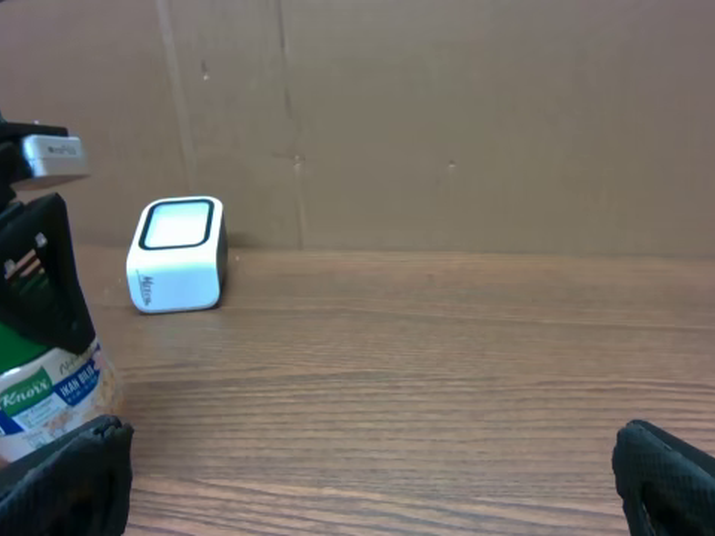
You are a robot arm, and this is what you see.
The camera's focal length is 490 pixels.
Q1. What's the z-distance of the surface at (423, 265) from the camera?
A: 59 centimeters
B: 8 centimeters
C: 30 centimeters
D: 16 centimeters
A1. A

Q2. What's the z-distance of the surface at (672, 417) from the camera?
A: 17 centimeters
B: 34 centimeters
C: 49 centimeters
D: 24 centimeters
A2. B

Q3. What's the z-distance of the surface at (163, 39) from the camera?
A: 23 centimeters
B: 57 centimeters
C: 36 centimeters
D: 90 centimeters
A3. B

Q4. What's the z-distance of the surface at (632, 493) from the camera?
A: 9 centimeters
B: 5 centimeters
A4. A

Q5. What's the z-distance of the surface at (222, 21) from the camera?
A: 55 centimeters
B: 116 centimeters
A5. A

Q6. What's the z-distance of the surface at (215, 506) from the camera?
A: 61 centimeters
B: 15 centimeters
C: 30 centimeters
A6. C

